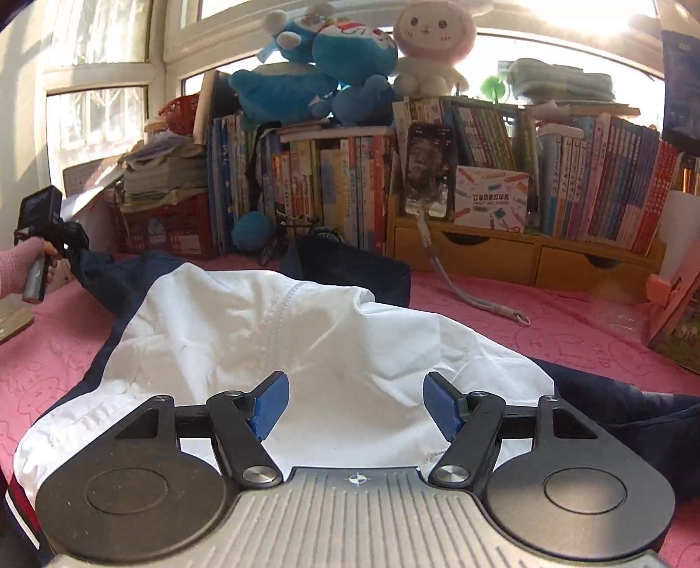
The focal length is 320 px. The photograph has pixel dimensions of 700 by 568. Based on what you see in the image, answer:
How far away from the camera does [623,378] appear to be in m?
0.278

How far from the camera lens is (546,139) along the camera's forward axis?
16.36 inches

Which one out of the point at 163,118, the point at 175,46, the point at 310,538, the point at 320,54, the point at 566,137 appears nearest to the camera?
the point at 310,538

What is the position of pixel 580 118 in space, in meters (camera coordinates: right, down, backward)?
(0.353, -0.288, -0.372)

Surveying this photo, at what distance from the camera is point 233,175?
0.565m

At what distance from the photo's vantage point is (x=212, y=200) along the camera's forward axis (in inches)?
23.12

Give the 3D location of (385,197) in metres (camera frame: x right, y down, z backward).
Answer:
(0.046, -0.169, -0.520)

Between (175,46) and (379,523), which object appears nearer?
(379,523)

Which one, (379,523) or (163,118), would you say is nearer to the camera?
(379,523)

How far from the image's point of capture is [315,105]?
51.1 cm

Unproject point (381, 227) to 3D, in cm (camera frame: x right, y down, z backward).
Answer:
(4.0, -12.1, -53.9)

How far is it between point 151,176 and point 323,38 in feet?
1.399

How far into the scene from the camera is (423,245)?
0.488 m

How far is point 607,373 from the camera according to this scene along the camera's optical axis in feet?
0.954

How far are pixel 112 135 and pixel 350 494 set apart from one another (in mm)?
1027

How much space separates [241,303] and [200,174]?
1.522ft

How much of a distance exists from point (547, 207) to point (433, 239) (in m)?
0.199

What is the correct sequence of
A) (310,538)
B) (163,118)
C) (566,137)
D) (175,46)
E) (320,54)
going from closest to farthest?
(310,538) < (566,137) < (320,54) < (163,118) < (175,46)

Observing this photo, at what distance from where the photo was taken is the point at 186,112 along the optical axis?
539 millimetres

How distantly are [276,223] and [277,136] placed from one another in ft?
0.548

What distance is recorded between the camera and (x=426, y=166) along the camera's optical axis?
1.652 ft

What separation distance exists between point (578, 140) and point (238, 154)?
1.930 ft

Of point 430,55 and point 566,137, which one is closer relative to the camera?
point 566,137
